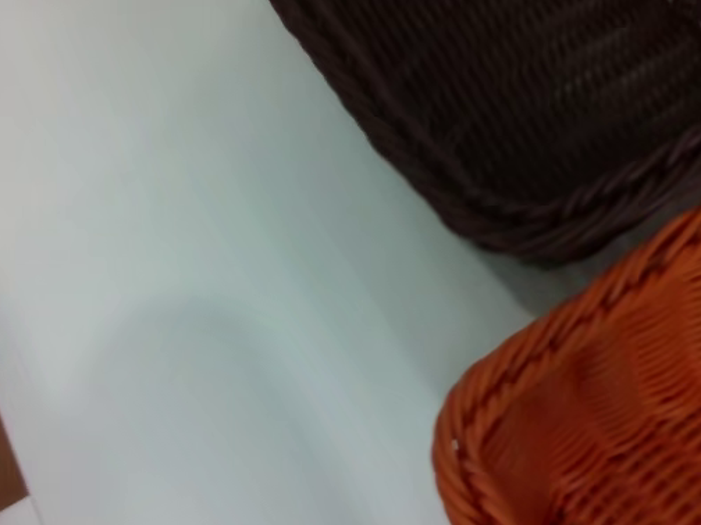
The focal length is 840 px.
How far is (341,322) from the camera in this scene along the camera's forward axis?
352mm

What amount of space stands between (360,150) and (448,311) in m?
0.09

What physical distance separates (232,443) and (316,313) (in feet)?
0.21

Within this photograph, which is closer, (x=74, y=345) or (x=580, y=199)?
(x=580, y=199)

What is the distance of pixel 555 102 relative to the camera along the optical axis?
367 millimetres

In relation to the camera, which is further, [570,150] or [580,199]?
[570,150]

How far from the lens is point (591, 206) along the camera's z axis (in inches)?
10.29

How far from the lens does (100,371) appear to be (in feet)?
1.16

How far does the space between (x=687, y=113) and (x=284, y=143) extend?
0.584 ft

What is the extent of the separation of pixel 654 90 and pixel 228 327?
20.9cm

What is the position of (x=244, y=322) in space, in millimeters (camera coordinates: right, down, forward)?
(-45, 26, 357)

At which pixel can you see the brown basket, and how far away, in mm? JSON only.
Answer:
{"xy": [552, 64], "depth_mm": 376}

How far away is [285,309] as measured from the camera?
35.8 cm

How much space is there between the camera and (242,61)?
1.368 ft

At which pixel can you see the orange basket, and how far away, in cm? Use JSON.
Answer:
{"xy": [650, 439], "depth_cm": 29.5}

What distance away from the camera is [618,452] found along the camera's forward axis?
0.29m

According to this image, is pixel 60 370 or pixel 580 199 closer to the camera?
pixel 580 199

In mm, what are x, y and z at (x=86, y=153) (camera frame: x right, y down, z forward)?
(-123, -51, 402)

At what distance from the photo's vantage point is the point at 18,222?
39.0cm
